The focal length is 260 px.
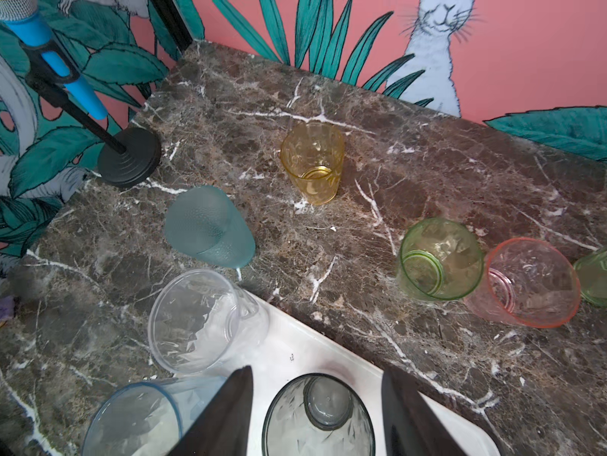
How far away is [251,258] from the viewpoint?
38.9cm

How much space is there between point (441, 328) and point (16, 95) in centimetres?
71.0

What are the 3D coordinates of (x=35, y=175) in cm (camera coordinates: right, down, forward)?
(-47.9, -8.8, 48.6)

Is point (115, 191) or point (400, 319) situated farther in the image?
point (115, 191)

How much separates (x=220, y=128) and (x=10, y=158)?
0.337 m

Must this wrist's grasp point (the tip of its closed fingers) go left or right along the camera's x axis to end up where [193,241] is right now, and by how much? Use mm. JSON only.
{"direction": "left", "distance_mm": 124}

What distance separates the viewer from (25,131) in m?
0.452

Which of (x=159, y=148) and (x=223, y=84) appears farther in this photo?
(x=223, y=84)

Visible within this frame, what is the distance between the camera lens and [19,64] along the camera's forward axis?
1.383 feet

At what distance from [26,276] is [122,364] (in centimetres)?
24.2

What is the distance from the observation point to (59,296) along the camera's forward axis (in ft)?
1.387

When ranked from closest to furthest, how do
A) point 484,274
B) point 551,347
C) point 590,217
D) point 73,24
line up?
point 484,274 → point 551,347 → point 590,217 → point 73,24

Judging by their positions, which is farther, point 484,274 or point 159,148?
point 159,148

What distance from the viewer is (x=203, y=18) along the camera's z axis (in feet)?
1.820

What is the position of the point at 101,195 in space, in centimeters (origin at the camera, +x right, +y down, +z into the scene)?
(-36.2, -5.3, 48.0)

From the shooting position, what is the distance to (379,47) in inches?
16.27

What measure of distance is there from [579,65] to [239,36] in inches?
21.83

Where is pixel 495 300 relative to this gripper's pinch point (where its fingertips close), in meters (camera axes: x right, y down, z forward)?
(0.187, 0.014, 0.150)

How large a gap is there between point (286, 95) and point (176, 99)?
22.8 centimetres

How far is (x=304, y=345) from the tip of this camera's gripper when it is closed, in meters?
0.260

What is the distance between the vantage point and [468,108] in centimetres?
41.8

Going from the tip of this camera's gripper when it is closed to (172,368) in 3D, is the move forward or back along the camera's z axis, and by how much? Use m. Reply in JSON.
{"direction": "forward", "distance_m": 0.128}

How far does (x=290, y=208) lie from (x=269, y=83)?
25.9 centimetres

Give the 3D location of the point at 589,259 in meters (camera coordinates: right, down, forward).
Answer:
(0.341, 0.035, 0.288)

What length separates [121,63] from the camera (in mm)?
541

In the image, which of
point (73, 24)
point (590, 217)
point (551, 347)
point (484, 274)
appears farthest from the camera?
point (73, 24)

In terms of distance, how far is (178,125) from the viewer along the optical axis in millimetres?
510
